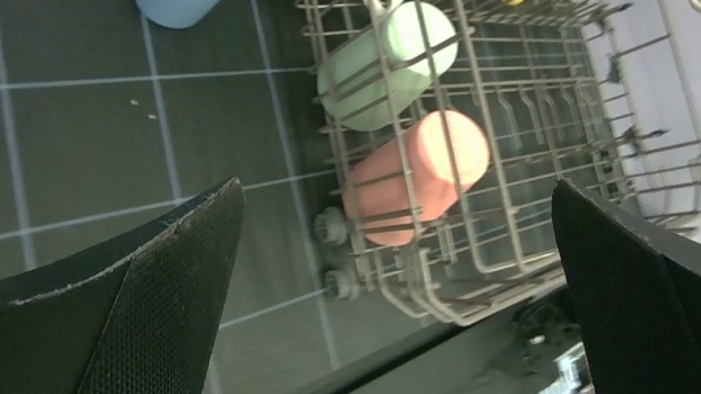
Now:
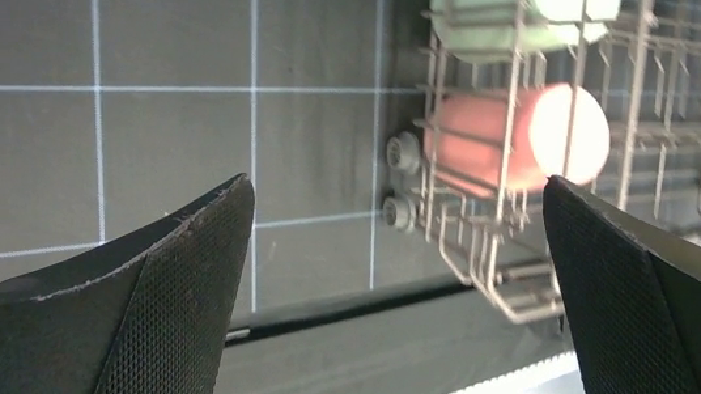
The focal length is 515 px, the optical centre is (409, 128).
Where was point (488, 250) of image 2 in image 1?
[420, 267]
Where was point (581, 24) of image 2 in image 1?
[429, 55]
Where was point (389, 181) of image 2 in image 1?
[325, 259]
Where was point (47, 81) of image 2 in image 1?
out of view
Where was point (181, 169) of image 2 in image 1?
hidden
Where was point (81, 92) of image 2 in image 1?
[8, 238]
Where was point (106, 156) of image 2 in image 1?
hidden
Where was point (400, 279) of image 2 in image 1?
[362, 351]
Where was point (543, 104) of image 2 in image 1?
[424, 127]
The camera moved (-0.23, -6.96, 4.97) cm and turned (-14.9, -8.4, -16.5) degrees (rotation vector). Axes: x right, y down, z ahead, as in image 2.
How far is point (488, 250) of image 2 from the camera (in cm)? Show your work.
In image 1: (420, 267)
Lens distortion: small
With the camera's turn undone = (420, 267) rotated by (14.9, 8.4, 16.5) degrees = (474, 140)
Disparity in y = 140 - 250 = -110 px
Pixels from centre = 140 - 128 = 12 px
Depth = (focal length * move down - pixels from centre * move ahead) / disparity = (515 * (-6.96) - 12 * 4.97) / (-110) = (-3584.4 - 59.64) / (-110) = -3644.04 / (-110) = 33.1 cm
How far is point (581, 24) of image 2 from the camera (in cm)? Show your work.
In image 1: (429, 55)
Lens distortion: small
With the camera's turn undone = (429, 55) rotated by (14.9, 8.4, 16.5) degrees = (552, -70)
Disparity in y = -70 - 24 = -94 px
Pixels from centre = -70 - 128 = -198 px
Depth = (focal length * move down - pixels from centre * move ahead) / disparity = (515 * (-6.96) - (-198) * 4.97) / (-94) = (-3584.4 - (-984.06)) / (-94) = -2600.34 / (-94) = 27.7 cm
